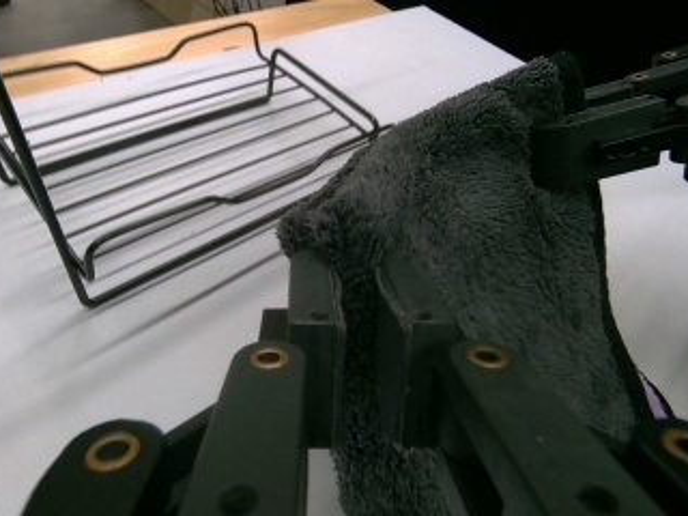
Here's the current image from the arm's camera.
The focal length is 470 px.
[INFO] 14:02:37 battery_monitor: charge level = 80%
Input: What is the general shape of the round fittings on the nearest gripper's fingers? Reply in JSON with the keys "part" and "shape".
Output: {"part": "brass-coloured fittings", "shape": "ring"}
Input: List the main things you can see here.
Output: Robot grippers, a cloth, a wire rack, a white tabletop
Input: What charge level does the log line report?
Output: The log line reports a charge level of 80%.
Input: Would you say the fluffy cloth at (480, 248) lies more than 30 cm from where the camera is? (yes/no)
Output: no
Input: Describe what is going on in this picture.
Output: A black gripper in the foreground is holding a fluffy dark grey cloth, and another dark gripper at the right holds the cloth too. A dark wire rack stands on a white surface to the left. A strip of light wood is visible behind it.
